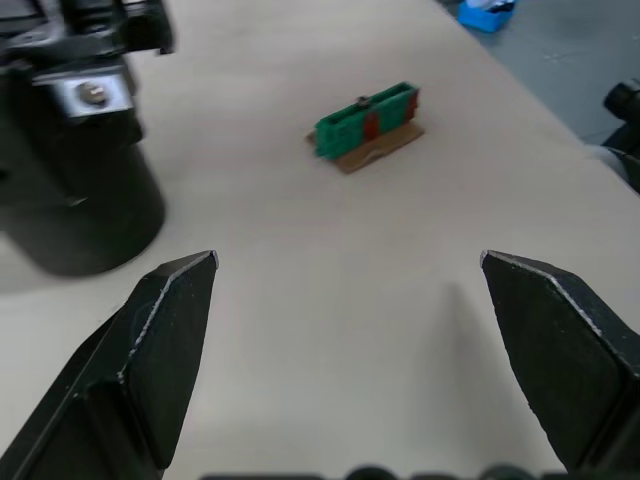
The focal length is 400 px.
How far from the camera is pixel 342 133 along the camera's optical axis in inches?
5.57

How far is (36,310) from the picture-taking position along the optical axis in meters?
0.11

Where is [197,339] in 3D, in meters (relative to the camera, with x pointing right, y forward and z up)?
(-0.027, 0.086, -0.022)

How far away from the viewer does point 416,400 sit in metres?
0.09

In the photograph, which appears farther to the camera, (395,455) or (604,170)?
(604,170)

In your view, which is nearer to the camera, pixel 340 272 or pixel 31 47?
pixel 31 47

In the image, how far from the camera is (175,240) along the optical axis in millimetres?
127

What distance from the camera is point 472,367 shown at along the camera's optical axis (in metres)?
0.10

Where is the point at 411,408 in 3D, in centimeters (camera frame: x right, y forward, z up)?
(2.1, 9.0, -3.9)

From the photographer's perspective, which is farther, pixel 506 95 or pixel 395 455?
pixel 506 95

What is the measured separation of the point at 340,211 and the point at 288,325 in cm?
4.5

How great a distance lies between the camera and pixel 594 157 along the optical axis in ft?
0.47

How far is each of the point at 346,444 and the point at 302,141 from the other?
0.11 meters

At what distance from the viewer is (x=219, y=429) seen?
0.08m

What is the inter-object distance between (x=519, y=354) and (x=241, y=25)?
0.721ft

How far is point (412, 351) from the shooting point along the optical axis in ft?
0.33

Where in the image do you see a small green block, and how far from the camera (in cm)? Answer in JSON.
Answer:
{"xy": [369, 121], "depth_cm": 14.5}

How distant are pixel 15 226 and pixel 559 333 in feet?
0.41
